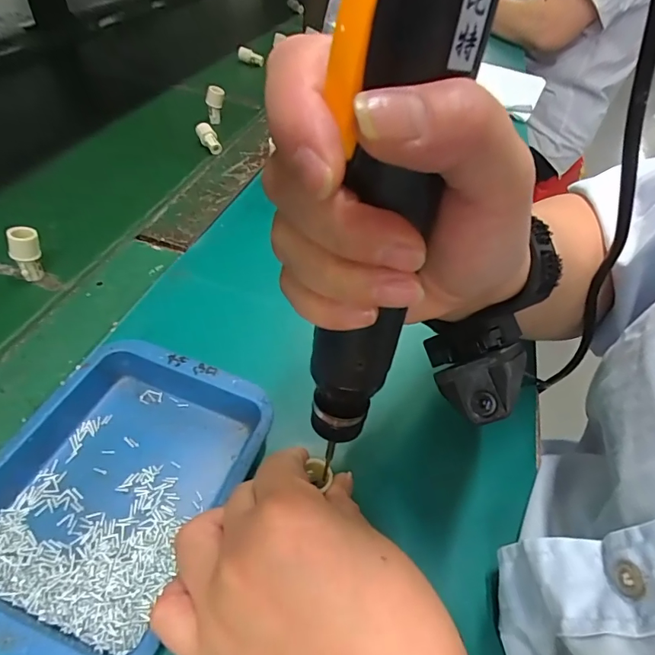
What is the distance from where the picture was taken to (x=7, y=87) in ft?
2.142

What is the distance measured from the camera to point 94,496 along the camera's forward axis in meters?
0.240

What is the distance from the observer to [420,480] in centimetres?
27.8

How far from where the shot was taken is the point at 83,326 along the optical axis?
315mm

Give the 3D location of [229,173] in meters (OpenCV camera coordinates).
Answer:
(-0.105, -0.165, 0.477)

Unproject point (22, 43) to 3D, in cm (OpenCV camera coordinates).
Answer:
(-44.5, -41.5, 64.9)

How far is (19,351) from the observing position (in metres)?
0.294

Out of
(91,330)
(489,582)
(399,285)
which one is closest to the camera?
(399,285)

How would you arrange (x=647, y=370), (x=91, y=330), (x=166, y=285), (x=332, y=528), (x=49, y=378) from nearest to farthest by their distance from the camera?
(x=332, y=528) < (x=647, y=370) < (x=49, y=378) < (x=91, y=330) < (x=166, y=285)

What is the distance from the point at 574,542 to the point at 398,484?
4.51 inches

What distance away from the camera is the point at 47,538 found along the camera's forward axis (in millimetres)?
223

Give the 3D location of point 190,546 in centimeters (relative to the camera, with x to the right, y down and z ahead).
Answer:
(-5.8, 9.2, 18.7)

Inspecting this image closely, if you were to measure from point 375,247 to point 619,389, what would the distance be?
0.493 feet

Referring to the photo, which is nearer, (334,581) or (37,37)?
(334,581)

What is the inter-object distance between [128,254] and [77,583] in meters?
0.254

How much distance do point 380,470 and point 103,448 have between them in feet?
0.543

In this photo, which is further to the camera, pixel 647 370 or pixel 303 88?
pixel 647 370

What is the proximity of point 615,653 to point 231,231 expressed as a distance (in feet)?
1.220

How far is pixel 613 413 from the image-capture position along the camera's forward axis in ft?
0.655

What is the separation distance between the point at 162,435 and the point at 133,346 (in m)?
0.060

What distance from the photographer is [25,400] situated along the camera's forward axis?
0.273 meters

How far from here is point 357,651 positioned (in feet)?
0.464

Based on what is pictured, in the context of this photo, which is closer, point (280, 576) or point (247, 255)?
point (280, 576)
